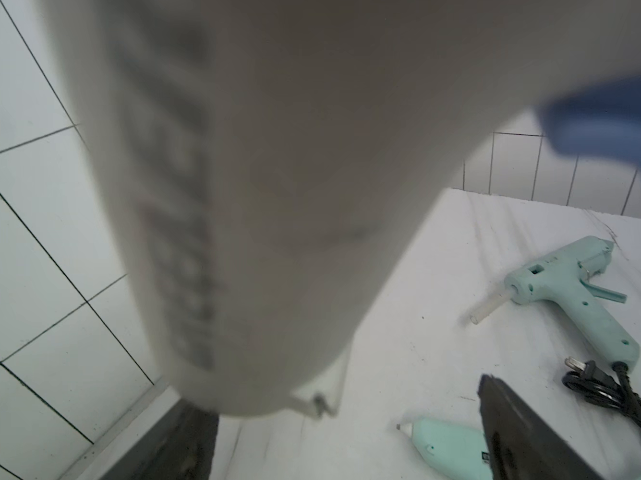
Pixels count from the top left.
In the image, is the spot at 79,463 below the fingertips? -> yes
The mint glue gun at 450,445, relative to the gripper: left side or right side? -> right
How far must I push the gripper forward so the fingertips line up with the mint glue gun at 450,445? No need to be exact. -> 11 cm
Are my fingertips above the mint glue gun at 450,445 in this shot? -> yes
